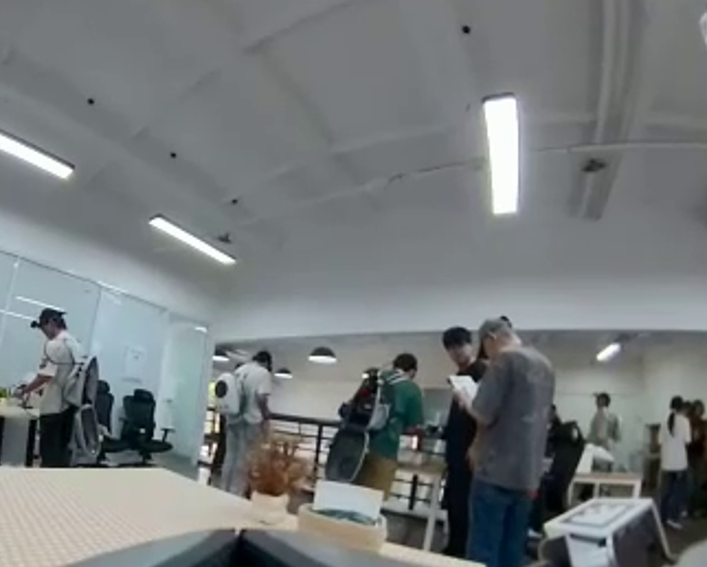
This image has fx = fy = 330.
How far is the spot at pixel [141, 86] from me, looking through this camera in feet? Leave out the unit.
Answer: 8.2
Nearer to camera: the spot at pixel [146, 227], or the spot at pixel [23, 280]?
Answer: spot at pixel [23, 280]
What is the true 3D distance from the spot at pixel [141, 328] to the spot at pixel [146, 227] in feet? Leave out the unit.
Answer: 4.8
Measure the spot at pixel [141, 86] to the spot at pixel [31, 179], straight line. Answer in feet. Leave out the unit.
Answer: 5.7
